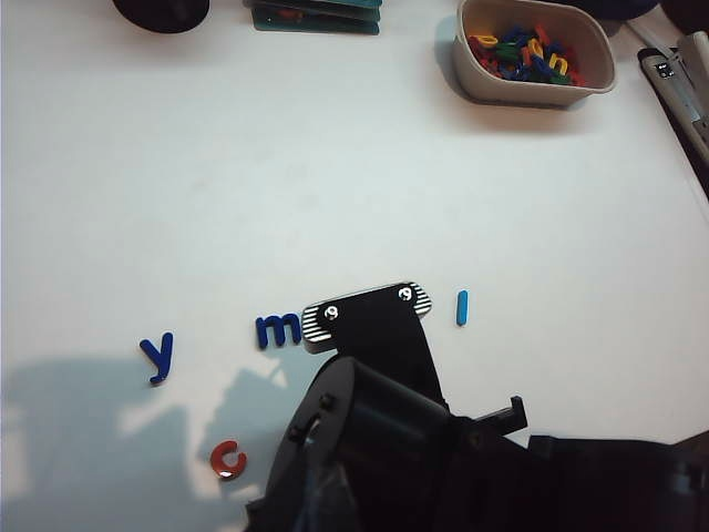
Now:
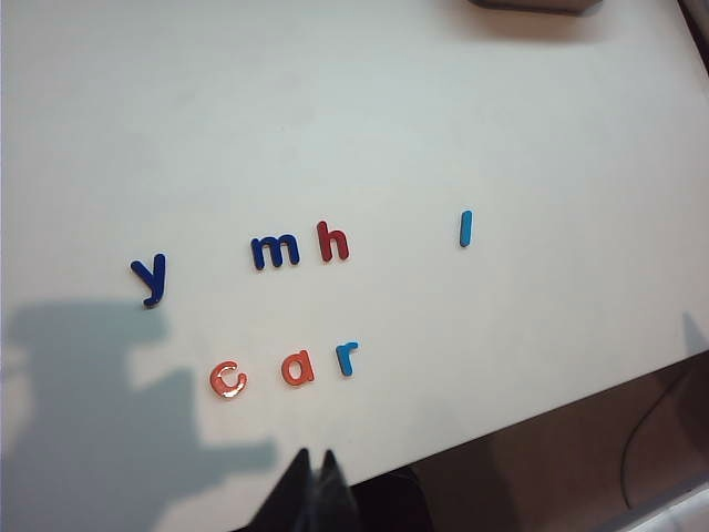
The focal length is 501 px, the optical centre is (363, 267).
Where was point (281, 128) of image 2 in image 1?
[289, 213]
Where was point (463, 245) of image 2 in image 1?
[460, 325]
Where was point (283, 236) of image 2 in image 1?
[286, 315]
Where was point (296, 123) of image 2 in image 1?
[302, 208]
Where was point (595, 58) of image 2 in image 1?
[582, 148]
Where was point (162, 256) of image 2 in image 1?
[170, 335]
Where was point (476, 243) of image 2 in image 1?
[473, 323]
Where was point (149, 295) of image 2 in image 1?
[155, 373]
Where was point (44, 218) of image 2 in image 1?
[62, 298]
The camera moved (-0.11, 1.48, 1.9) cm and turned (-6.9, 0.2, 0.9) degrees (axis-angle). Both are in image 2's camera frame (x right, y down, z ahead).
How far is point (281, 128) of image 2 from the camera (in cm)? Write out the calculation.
Match in image 1: (289, 213)
Lens distortion: small
Corrected for the turn = (289, 213) rotated by (6.9, -0.2, -0.9) degrees = (284, 152)
Disparity in y = 152 - 128 = 24 px
Pixels from centre = 152 - 267 = -115 px
Depth = (focal length * move down - pixels from centre * move ahead) / disparity = (501 * 1.48 - (-115) * 1.9) / 24 = (741.48 - (-218.5)) / 24 = 959.98 / 24 = 40.0 cm
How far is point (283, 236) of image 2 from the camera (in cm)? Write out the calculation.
Match in image 1: (286, 315)
Lens distortion: small
Corrected for the turn = (286, 315) rotated by (6.9, -0.2, -0.9) degrees = (285, 256)
Disparity in y = 256 - 236 = 20 px
Pixels from centre = 256 - 267 = -11 px
Depth = (focal length * move down - pixels from centre * move ahead) / disparity = (501 * 1.48 - (-11) * 1.9) / 20 = (741.48 - (-20.9)) / 20 = 762.38 / 20 = 38.1 cm
